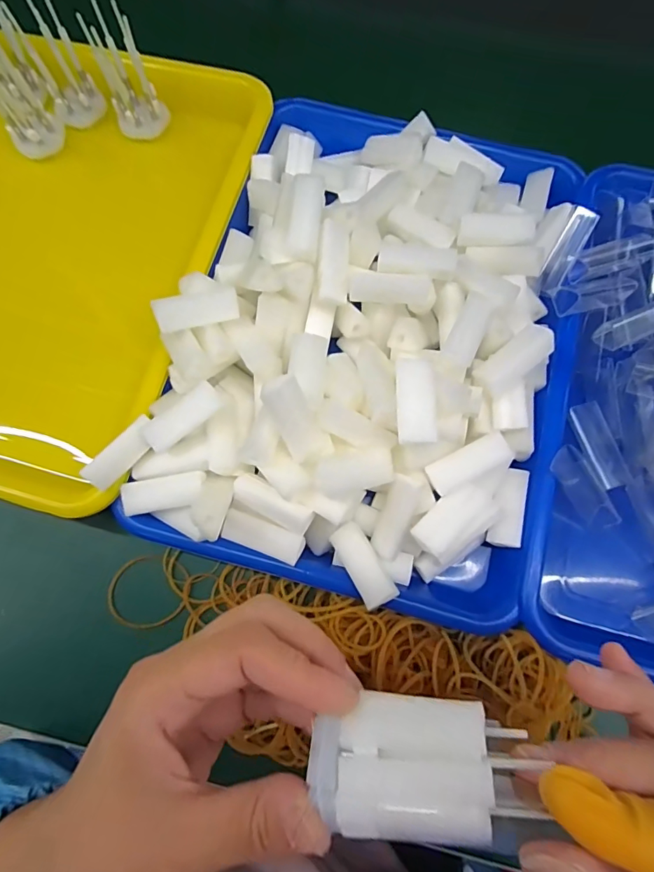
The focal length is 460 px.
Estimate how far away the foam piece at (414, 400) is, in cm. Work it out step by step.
Edge pixels: (414, 357), (418, 443)
Actual size: about 4.5 cm
Size in the image = sqrt((418 - 414)^2 + (443 - 357)^2) = 86 px
Depth = focal length * actual size / size in the image = 460 * 4.5 / 86 = 24.1 cm
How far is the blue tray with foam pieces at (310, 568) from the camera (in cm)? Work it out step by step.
Edge pixels: (384, 119), (279, 573)
Actual size: about 28.0 cm
Size in the image = sqrt((384 - 279)^2 + (573 - 119)^2) = 466 px
Depth = focal length * actual size / size in the image = 460 * 28.0 / 466 = 27.6 cm
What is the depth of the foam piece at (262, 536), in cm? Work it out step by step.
Edge pixels: (224, 520), (302, 552)
Actual size: about 4.7 cm
Size in the image = sqrt((302 - 224)^2 + (552 - 520)^2) = 84 px
Depth = focal length * actual size / size in the image = 460 * 4.7 / 84 = 25.7 cm
